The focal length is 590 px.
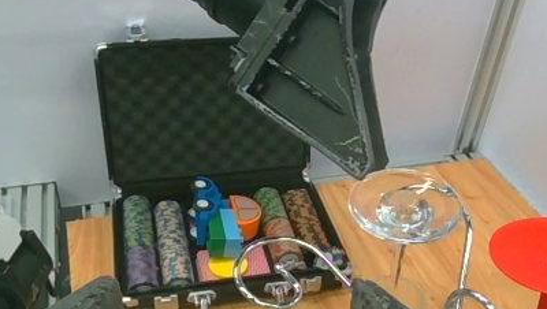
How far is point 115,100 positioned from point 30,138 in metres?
0.16

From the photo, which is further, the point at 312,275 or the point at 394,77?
the point at 394,77

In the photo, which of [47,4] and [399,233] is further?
[47,4]

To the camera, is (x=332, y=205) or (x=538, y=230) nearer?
(x=538, y=230)

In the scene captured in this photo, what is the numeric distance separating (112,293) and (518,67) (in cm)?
95.3

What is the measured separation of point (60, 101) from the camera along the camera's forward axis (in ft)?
2.78

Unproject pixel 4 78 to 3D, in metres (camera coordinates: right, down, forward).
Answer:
(-0.368, -0.103, 0.807)

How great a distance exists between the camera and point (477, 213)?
91.2cm

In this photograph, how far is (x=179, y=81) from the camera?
0.83m

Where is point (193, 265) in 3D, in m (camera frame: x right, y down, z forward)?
(-0.104, 0.145, 0.750)

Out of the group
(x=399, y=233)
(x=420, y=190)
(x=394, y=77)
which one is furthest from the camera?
(x=394, y=77)

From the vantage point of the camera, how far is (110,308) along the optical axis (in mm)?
130

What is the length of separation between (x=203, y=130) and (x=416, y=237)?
0.56 metres

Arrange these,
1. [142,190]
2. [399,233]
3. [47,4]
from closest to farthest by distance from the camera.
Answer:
[399,233] < [47,4] < [142,190]

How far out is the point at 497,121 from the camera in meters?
1.02

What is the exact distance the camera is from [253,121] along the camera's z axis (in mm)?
877

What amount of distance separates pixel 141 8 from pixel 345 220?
41.6 cm

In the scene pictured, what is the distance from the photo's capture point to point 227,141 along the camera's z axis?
2.880ft

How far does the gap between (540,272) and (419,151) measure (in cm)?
77.4

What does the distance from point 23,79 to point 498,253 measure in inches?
27.10

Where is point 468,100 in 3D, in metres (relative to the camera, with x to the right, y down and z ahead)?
(0.342, -0.093, 1.057)

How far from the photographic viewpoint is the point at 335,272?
2.370 feet

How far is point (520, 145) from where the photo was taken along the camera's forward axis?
97.3 centimetres
